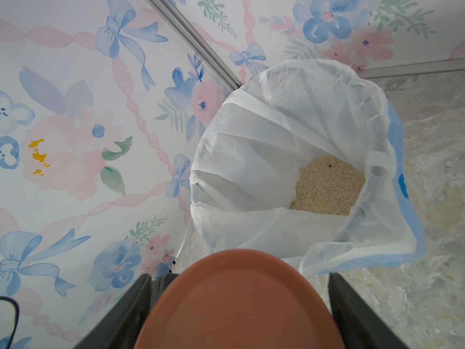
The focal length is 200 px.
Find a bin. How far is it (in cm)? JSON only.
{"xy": [281, 119], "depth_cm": 30.9}
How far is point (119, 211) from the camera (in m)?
0.567
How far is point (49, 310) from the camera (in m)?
0.482
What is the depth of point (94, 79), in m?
0.476
